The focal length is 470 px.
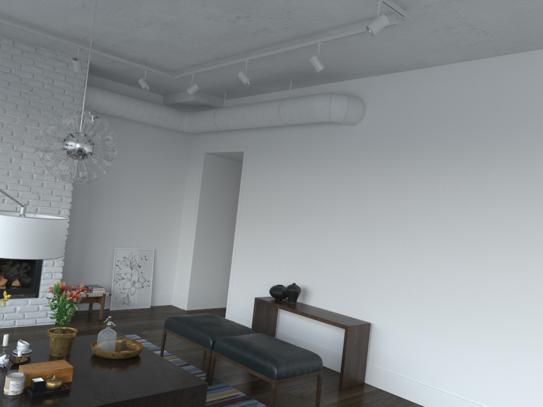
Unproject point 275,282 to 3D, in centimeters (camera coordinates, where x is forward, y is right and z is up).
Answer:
(589, 5, -99)

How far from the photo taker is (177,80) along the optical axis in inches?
243

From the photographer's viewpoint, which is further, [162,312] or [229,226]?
[229,226]

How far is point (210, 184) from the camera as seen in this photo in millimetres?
7386

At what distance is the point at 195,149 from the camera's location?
7.43 metres

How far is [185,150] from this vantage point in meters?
7.50

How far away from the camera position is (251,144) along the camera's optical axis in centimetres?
647

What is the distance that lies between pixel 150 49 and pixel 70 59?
4.10 ft

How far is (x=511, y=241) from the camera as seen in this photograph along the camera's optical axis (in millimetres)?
3943

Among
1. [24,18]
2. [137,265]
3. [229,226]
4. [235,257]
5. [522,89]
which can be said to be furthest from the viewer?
[229,226]

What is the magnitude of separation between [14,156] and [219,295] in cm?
373

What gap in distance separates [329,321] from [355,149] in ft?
6.19

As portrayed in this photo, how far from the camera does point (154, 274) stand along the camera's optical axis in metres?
7.24

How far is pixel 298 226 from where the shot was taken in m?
5.70

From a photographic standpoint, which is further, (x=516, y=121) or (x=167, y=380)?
(x=516, y=121)

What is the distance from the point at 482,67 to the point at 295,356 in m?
3.06

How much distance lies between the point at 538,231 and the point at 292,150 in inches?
117

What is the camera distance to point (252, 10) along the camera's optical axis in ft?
12.4

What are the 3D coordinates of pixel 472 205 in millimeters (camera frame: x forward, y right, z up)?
(4210, 1797, -17)

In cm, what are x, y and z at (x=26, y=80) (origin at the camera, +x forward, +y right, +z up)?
(530, -276, 139)

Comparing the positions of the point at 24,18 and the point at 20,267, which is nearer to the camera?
the point at 24,18

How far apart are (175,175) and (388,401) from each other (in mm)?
4599

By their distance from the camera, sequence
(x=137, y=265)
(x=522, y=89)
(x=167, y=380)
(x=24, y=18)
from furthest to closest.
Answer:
(x=137, y=265) > (x=24, y=18) > (x=522, y=89) > (x=167, y=380)
